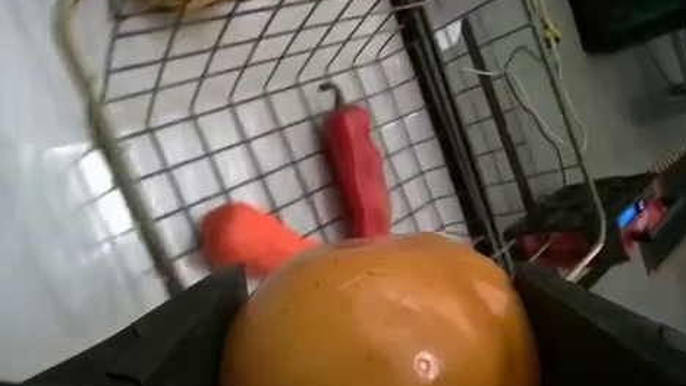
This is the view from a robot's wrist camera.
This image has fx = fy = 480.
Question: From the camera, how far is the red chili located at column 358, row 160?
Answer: 13.4 inches.

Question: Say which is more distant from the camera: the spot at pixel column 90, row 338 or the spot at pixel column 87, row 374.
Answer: The spot at pixel column 90, row 338.

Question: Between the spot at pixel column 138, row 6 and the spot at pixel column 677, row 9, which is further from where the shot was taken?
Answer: The spot at pixel column 677, row 9.

